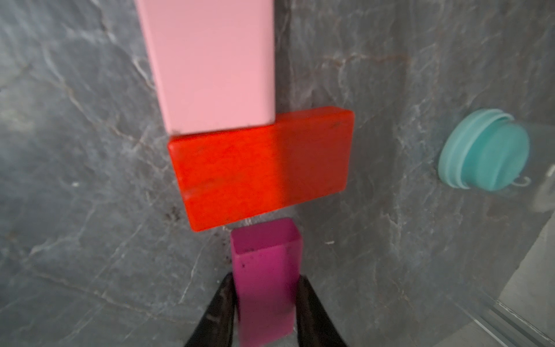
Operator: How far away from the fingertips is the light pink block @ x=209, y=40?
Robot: The gap is 3.7 inches.
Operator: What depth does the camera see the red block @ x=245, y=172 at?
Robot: Looks like 2.3 inches.
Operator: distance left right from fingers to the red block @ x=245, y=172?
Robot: Around 0.3 inches to the left.
